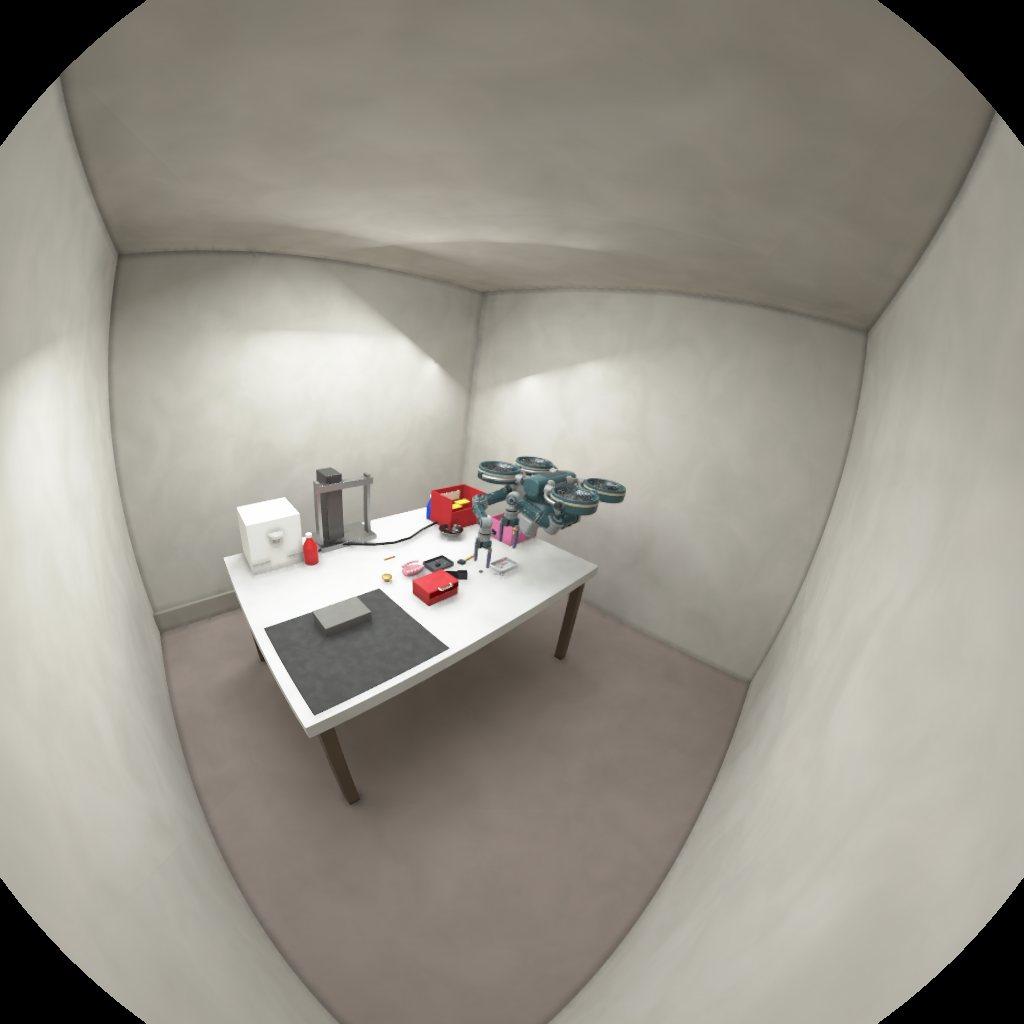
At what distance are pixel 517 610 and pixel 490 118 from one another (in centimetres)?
189.5

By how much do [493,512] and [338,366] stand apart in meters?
1.97

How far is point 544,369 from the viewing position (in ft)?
9.75

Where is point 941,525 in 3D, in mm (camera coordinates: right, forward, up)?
(919, 430, -29)

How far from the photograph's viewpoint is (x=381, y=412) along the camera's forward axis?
2911 mm

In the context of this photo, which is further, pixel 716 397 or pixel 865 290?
pixel 716 397

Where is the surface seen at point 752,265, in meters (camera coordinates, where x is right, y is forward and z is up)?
(1.138, 1.271, 1.166)

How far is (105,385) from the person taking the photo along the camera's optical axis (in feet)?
3.84

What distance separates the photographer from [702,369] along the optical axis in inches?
84.83

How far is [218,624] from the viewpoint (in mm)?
2107

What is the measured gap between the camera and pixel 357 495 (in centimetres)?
300.0

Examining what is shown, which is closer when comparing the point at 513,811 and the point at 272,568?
the point at 513,811

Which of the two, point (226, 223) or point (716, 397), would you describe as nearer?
point (226, 223)

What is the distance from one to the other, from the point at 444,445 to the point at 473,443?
298 mm

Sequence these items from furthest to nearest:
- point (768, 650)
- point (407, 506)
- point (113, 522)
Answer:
1. point (407, 506)
2. point (768, 650)
3. point (113, 522)

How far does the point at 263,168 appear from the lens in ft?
2.43

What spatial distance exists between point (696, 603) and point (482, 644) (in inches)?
69.27

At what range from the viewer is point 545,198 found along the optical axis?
45.32 inches

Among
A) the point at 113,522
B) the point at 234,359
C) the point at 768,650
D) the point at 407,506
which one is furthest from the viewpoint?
the point at 407,506

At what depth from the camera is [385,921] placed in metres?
0.77

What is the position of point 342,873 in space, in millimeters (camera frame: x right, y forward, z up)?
(-692, 928, -1475)

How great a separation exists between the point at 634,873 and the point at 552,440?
2.97m

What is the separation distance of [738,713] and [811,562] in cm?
111.5
